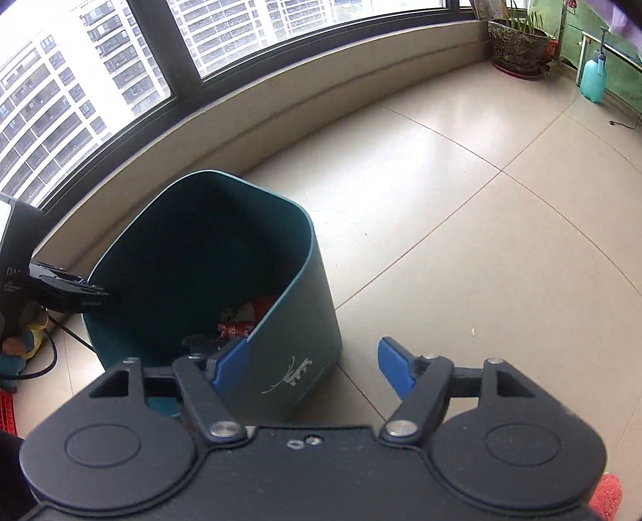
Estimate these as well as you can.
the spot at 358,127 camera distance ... 80.0 centimeters.
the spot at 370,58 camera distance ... 73.1 centimeters.
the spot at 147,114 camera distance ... 55.9 centimeters.
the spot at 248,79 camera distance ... 63.0 centimeters.
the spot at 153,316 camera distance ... 36.2 centimeters.
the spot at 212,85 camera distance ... 59.1 centimeters.
